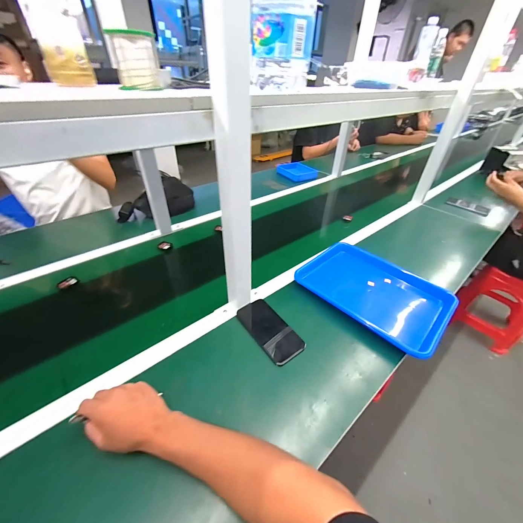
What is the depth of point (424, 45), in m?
1.024
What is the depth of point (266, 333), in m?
0.527
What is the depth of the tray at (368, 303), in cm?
63.0
